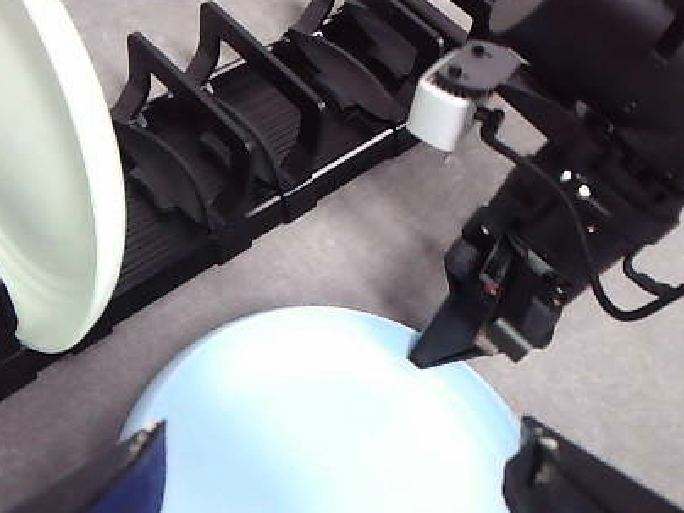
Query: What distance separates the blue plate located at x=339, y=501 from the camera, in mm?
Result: Maybe 363mm.
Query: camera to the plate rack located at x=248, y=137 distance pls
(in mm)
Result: Maybe 396mm.
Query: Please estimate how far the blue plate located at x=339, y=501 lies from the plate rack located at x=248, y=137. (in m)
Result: Somewhere around 0.187m.
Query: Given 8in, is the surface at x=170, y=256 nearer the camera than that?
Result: no
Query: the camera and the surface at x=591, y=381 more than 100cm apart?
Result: no
